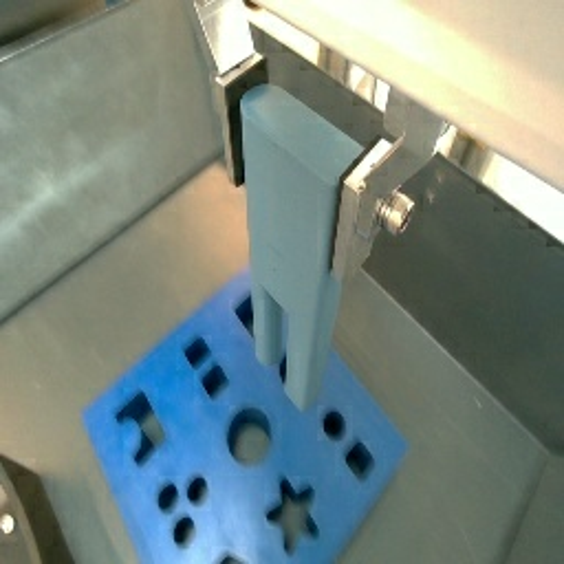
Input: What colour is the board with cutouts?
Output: The board with cutouts is blue.
Input: Of the two, the spot at (274, 527) and the spot at (450, 69), which one is farther back? Use a full sentence.
Output: Of the pair the spot at (274, 527) and the spot at (450, 69), the one farther out is the spot at (274, 527).
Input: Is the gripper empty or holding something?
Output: The gripper is holding a block between its jaws.
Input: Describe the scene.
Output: A gripper holds a grey-blue block with two prongs pointing down over a blue board. The board has cutouts of various shapes, including circles and a star, and lies at the bottom of a grey metal bin.
